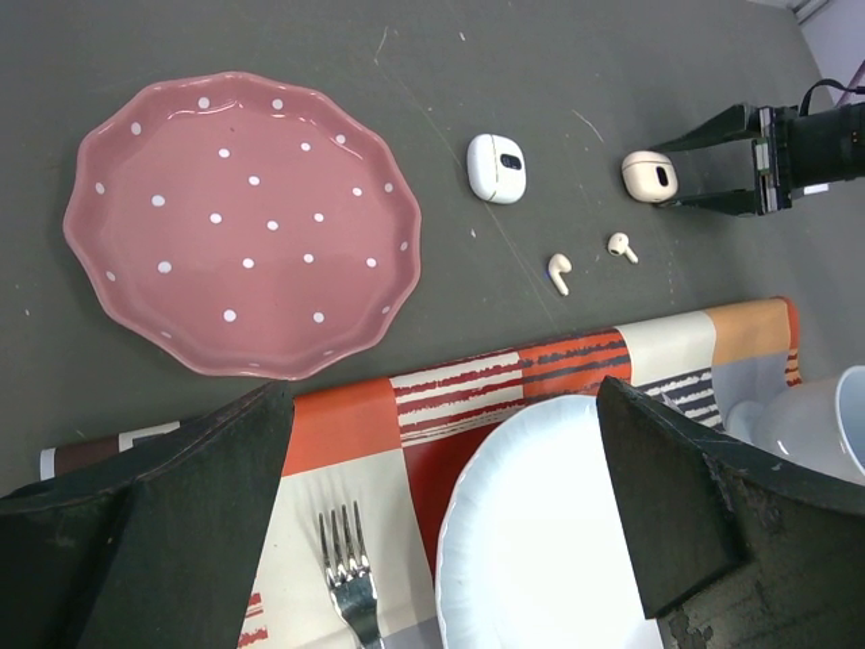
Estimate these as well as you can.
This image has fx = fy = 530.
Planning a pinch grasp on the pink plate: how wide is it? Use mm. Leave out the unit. 192
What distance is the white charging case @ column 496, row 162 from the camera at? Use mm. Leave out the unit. 389
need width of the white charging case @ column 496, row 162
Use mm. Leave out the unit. 43
